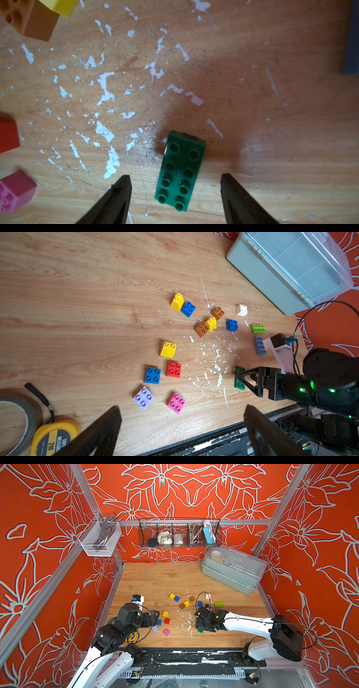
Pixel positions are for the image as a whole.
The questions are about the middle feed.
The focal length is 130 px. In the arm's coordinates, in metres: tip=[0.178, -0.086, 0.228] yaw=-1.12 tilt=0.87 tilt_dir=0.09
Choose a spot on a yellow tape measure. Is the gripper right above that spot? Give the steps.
Yellow tape measure: pixel (52, 439)
Where the gripper would land: (146, 394)
Offset right in the picture ≈ -0.139 m
Offset up in the picture ≈ -0.058 m
Picture right, in the arm's axes = (cos(yaw), sin(yaw)) = (cos(-1.12), sin(-1.12)) = (0.436, -0.900)
Picture up, in the arm's axes = (-sin(yaw), cos(yaw)) = (0.900, 0.436)
Move = offset right × picture right + offset up × picture up = -0.139 × (0.436, -0.900) + (-0.058) × (0.900, 0.436) = (-0.113, 0.100) m
Goal = tip + move = (0.178, -0.086) + (-0.113, 0.100) = (0.065, 0.014) m
Distance to move = √((-0.113)² + 0.100²) = 0.151 m
Lined up (within 0.02 m)? 0.151 ≥ 0.02, so no
